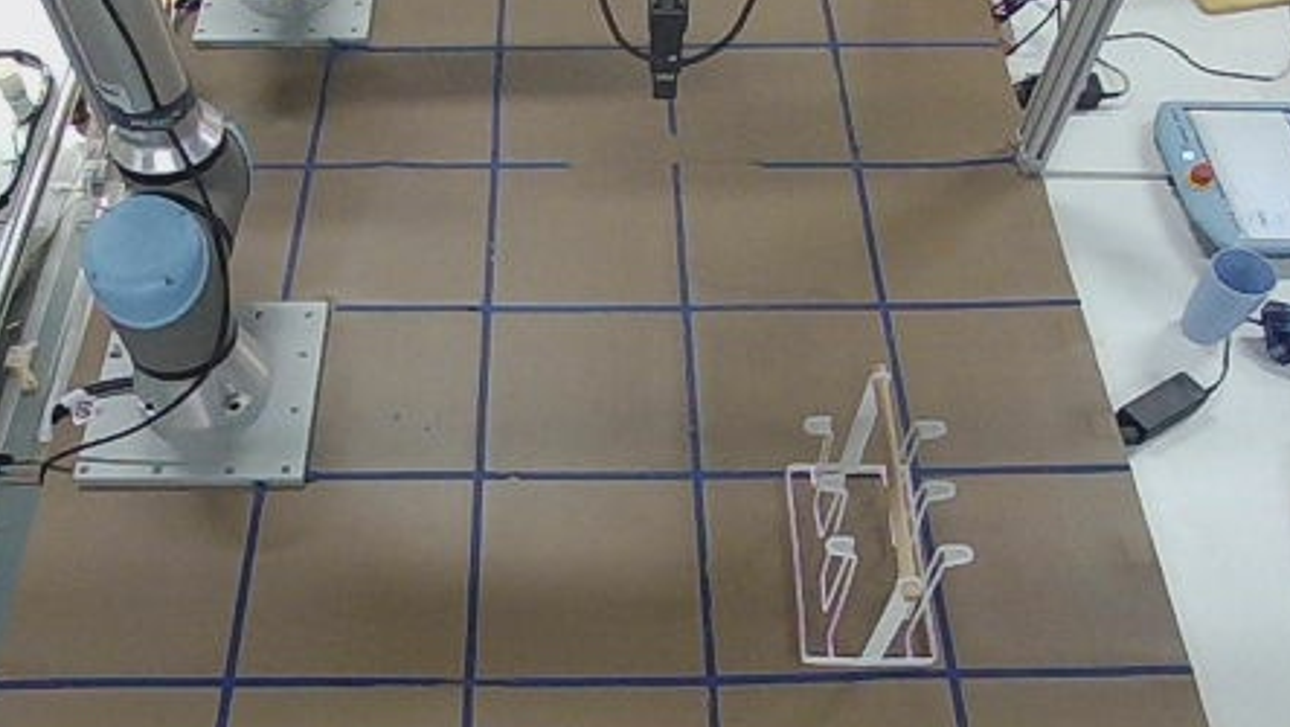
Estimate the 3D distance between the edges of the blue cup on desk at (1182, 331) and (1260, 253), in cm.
12.1
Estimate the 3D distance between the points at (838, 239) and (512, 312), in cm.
42.2
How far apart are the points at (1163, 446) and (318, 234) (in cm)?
106.9
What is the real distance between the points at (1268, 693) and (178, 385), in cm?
119.6
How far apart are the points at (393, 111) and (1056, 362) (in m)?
0.921
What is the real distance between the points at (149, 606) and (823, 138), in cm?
103.5
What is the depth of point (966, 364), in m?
1.247
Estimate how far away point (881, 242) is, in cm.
134.2
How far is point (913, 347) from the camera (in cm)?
125.9
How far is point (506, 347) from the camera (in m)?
1.270
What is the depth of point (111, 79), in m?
0.987
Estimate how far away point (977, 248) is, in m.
1.341
